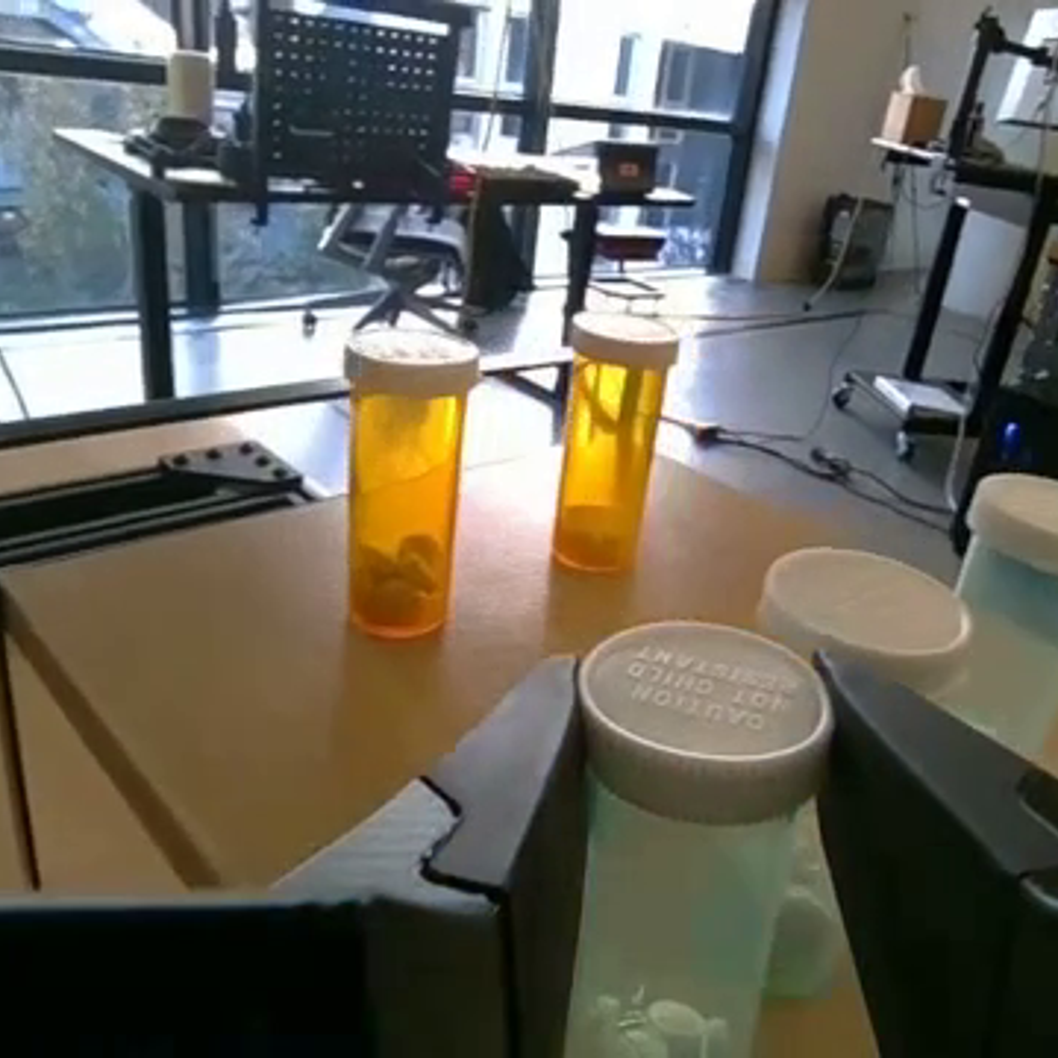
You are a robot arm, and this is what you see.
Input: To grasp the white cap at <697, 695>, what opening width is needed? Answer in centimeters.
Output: Around 2.4 cm across.
